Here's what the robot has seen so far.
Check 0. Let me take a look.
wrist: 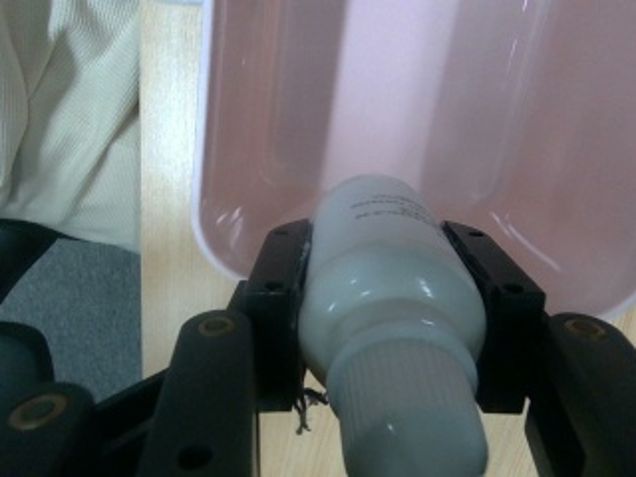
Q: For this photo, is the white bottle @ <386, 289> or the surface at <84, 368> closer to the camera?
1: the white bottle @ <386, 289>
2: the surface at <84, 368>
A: 1
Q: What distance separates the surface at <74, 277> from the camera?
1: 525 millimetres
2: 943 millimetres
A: 2
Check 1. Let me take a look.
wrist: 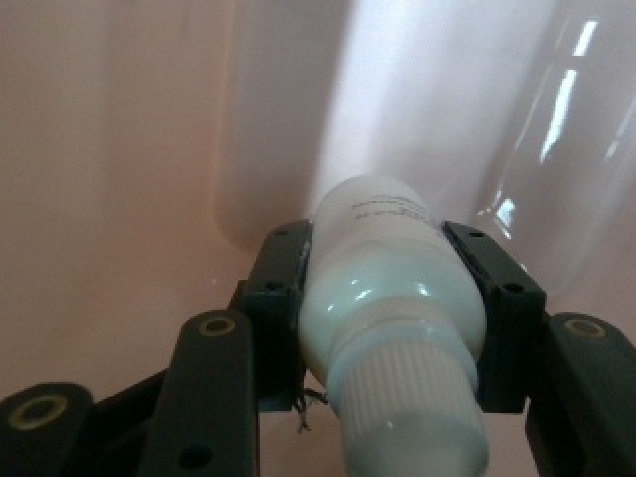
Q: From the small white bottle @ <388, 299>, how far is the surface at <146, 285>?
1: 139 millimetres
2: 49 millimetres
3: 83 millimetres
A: 1
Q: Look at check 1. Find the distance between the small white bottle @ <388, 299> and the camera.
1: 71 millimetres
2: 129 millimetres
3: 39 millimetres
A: 1
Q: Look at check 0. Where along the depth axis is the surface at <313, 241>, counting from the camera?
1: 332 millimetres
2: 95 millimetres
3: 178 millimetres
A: 2
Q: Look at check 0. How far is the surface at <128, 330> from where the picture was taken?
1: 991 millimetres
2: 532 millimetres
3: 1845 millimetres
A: 1
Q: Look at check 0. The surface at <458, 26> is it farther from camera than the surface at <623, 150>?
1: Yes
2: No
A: 1
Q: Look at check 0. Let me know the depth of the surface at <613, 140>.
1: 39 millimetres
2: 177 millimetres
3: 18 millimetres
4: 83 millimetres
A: 2
